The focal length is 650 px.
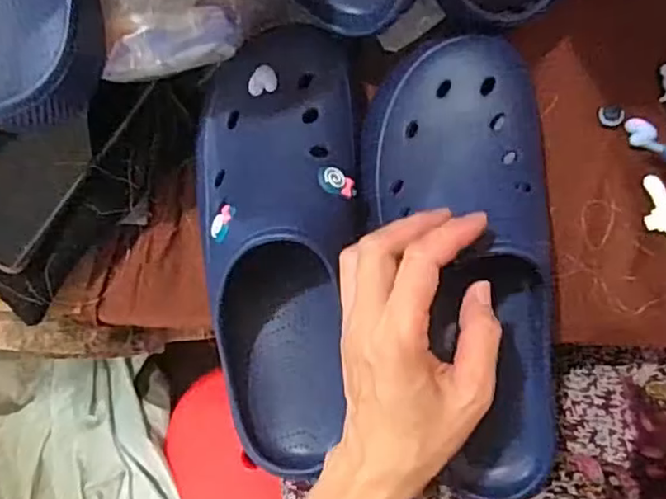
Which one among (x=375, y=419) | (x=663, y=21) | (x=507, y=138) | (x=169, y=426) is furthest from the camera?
(x=169, y=426)

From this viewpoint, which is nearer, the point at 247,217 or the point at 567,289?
the point at 247,217

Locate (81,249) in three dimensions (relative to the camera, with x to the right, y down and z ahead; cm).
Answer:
(-18.0, 0.0, 47.0)

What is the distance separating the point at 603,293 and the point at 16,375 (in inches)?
35.23

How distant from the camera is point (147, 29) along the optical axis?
1.207 feet

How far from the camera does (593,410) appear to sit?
0.503 metres

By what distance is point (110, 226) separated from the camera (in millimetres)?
479

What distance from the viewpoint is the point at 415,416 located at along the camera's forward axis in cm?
30.2

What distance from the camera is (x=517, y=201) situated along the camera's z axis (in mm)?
371

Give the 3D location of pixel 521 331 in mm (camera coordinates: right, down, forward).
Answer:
(121, 52, 410)

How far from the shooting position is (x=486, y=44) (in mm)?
396

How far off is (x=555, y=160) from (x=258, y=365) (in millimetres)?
248

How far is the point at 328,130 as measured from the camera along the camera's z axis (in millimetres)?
407

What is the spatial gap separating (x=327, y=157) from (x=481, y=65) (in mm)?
110

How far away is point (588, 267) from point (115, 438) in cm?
72.0

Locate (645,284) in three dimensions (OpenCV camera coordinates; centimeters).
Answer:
(20.7, 2.3, 42.3)

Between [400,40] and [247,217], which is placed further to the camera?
[400,40]

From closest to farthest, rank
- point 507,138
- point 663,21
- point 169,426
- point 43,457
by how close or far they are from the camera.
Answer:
point 507,138, point 663,21, point 169,426, point 43,457

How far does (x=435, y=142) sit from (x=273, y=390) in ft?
0.644

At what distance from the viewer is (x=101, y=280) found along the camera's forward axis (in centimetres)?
48.8

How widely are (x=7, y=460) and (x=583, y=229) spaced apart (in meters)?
0.952

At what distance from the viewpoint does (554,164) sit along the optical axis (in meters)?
0.445

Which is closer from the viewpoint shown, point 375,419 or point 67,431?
point 375,419
